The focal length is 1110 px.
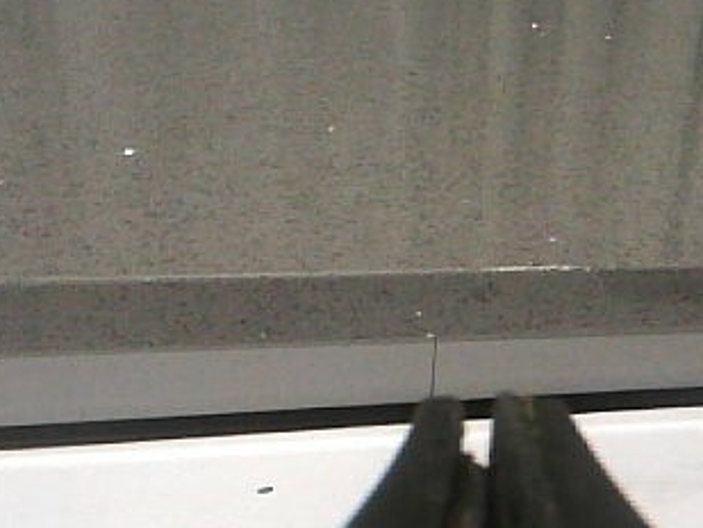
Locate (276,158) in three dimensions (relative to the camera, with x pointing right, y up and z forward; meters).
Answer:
(-0.044, 0.064, 0.678)

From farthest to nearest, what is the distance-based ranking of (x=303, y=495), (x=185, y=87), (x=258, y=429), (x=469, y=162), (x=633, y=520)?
(x=185, y=87) > (x=469, y=162) > (x=258, y=429) > (x=303, y=495) > (x=633, y=520)

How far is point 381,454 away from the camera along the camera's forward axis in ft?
1.91

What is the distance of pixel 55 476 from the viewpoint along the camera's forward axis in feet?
1.87

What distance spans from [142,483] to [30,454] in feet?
0.20

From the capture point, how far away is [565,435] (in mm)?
107

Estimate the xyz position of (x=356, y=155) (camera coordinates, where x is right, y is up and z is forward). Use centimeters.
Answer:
(0.3, 6.6, 68.4)

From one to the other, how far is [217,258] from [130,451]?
0.11m

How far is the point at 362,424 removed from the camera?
1.990 ft

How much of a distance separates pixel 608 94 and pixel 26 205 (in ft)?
1.34

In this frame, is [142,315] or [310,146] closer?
[142,315]

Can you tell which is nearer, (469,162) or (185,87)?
(469,162)

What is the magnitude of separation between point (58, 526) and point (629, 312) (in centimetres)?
29.6

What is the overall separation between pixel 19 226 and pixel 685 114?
443 millimetres

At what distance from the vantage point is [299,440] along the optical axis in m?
0.59

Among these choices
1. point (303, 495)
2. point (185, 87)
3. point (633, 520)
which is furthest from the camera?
point (185, 87)

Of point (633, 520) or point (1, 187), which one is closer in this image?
point (633, 520)

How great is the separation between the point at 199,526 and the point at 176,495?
0.085 ft

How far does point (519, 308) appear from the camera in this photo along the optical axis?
0.57m

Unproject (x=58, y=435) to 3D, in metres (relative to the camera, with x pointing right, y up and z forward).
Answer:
(-0.146, -0.086, 0.594)

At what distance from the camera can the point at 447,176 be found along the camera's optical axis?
0.66 m

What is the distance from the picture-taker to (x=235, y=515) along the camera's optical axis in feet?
1.78

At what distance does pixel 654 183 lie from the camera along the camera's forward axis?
659mm
